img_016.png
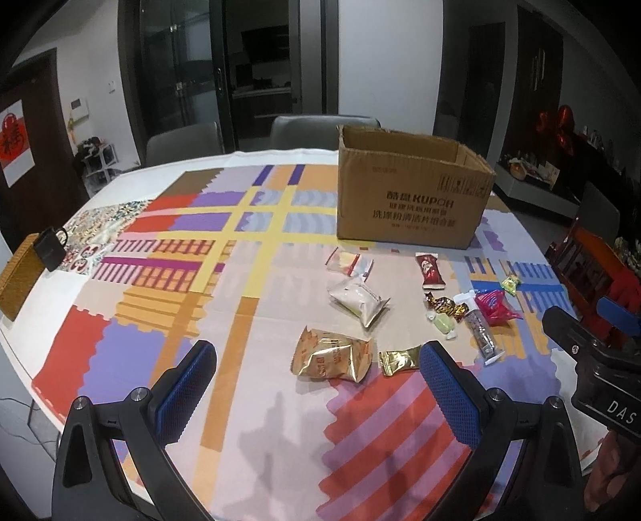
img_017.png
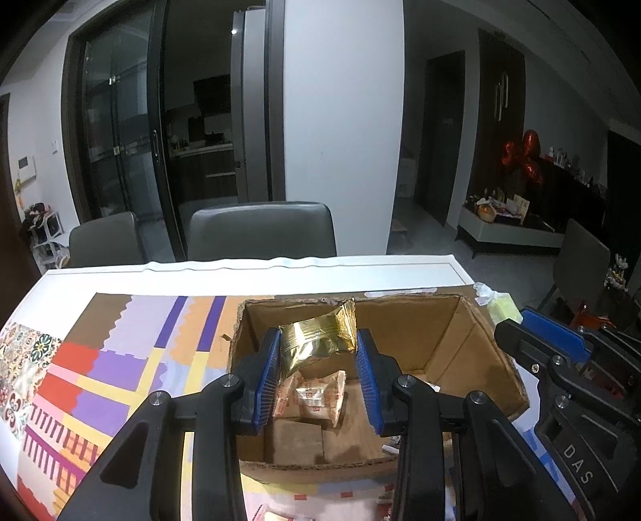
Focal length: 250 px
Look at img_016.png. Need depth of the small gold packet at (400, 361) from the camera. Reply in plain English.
About 23.6 cm from the camera.
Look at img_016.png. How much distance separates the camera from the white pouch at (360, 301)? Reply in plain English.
Depth: 27.3 cm.
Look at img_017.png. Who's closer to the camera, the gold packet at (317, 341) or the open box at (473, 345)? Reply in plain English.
The gold packet.
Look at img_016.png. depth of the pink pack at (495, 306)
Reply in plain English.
About 25.1 cm.
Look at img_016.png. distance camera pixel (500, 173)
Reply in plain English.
That's 177.1 cm.
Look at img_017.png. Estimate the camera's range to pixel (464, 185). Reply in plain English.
Pixel (464, 185) sits about 201.1 cm away.
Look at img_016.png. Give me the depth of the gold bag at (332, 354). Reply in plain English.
It's 21.8 cm away.
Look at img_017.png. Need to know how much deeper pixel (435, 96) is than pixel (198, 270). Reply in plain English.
by 167.8 cm
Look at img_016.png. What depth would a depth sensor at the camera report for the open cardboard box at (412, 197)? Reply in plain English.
Maybe 31.1 cm.
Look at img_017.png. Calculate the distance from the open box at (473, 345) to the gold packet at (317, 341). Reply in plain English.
Roughly 18.8 cm.
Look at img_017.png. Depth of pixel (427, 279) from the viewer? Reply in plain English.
50.3 cm, roughly.
